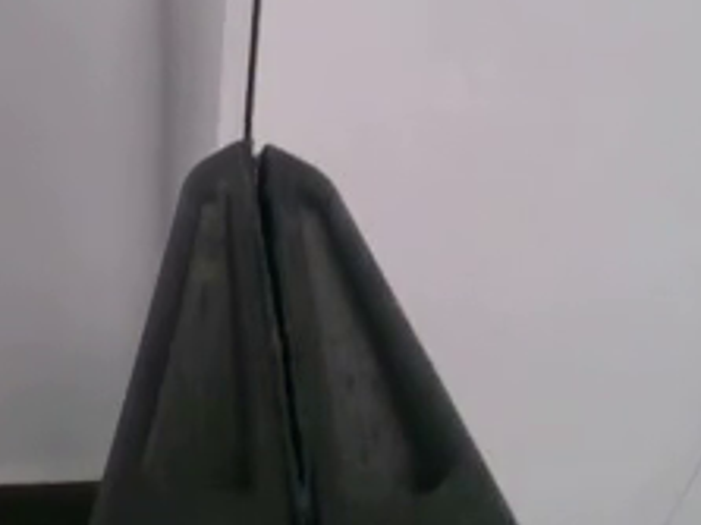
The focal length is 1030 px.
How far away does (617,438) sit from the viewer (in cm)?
47.8

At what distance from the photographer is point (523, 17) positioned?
0.31m

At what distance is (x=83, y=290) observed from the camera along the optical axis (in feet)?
2.32

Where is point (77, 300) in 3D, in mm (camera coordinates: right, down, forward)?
(-195, 27, 711)

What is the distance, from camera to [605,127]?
348 mm

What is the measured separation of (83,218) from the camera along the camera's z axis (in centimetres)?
65.5

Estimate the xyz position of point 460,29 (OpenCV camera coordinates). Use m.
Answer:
(0.031, -0.069, 0.312)

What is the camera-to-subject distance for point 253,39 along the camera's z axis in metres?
0.30

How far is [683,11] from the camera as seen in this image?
1.059ft

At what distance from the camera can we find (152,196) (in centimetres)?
65.1

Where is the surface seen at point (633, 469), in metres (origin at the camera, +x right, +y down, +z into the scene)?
(0.124, 0.093, 0.497)

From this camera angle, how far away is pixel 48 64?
0.56 m
